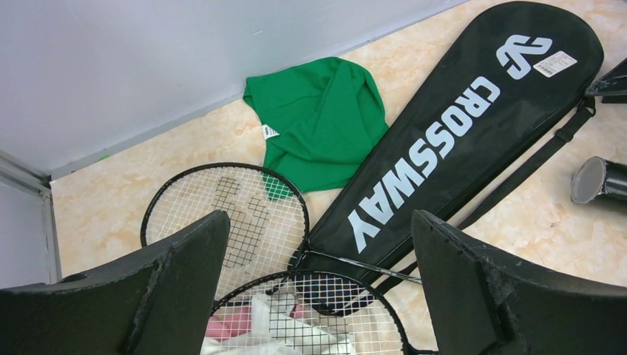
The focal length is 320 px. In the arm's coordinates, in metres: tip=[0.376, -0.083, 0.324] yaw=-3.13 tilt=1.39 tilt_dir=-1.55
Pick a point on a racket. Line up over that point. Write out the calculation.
Racket: pixel (296, 312)
Where the gripper would land: (340, 307)
Error right in the image ≈ -0.054 m
Error up in the image ≈ -0.006 m
Image right, in the arm's axes = (cos(yaw), sin(yaw)) = (cos(-3.13), sin(-3.13)) = (-1.000, -0.012)
Image up, in the arm's axes = (-sin(yaw), cos(yaw)) = (0.012, -1.000)
Move = error right * image right + error up * image up = -0.054 * (-1.000, -0.012) + (-0.006) * (0.012, -1.000) = (0.054, 0.007) m
Goal = tip + move = (0.376, -0.083) + (0.054, 0.007) = (0.430, -0.076) m
Distance to move = sqrt(0.054^2 + 0.007^2) = 0.054 m
Lined up before the move (within 0.02 m)? 0.054 >= 0.02, so no
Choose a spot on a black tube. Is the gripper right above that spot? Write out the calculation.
Black tube: pixel (600, 179)
Where the gripper would land: (340, 307)
Error right in the image ≈ 0.338 m
Error up in the image ≈ 0.140 m
Image right, in the arm's axes = (cos(yaw), sin(yaw)) = (cos(-3.13), sin(-3.13)) = (-1.000, -0.012)
Image up, in the arm's axes = (-sin(yaw), cos(yaw)) = (0.012, -1.000)
Move = error right * image right + error up * image up = 0.338 * (-1.000, -0.012) + 0.140 * (0.012, -1.000) = (-0.336, -0.144) m
Goal = tip + move = (0.376, -0.083) + (-0.336, -0.144) = (0.040, -0.227) m
Distance to move = sqrt((-0.336)^2 + (-0.144)^2) = 0.366 m
Lined up (within 0.02 m)? 0.366 >= 0.02, so no
